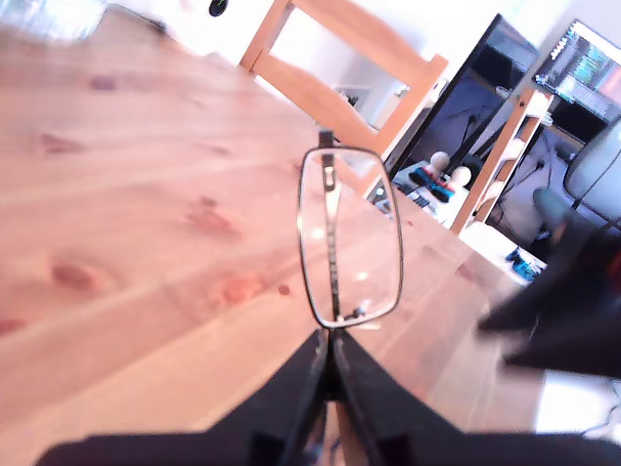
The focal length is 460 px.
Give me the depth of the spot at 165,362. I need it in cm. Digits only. 26.3
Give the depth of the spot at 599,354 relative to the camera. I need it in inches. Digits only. 7.6
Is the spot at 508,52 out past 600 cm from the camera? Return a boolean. false
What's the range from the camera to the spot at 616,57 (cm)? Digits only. 287.1
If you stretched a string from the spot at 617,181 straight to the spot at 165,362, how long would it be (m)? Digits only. 3.115
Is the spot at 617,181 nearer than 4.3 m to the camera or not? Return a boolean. true
